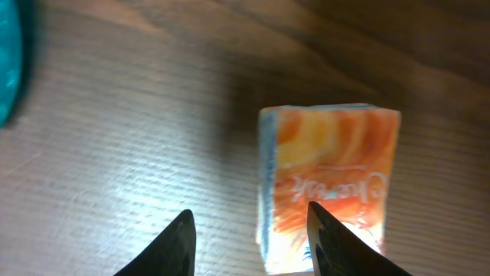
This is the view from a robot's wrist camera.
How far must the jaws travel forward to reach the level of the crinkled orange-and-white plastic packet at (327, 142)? 2.4 centimetres
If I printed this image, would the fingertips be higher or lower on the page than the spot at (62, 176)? Lower
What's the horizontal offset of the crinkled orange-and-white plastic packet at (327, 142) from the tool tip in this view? Right 3.6 centimetres
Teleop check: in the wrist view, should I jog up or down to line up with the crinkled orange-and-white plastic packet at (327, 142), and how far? Up 2.4 centimetres
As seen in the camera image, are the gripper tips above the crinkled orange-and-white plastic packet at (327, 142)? No
